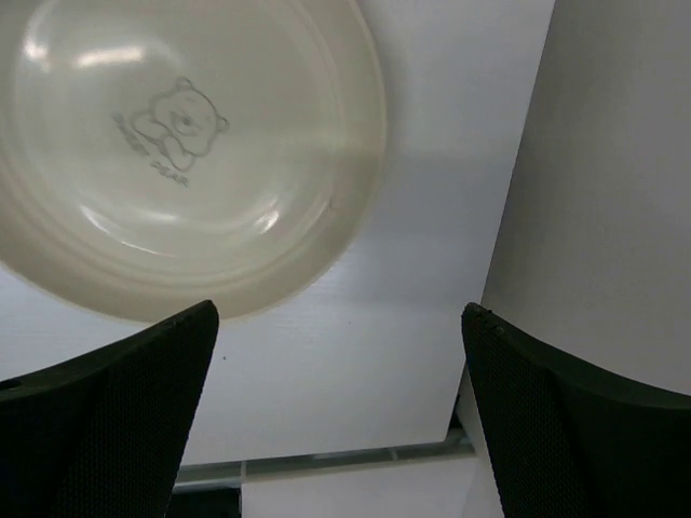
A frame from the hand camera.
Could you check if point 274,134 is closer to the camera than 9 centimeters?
no
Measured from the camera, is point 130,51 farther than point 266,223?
no
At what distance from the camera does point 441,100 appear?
22.8 centimeters
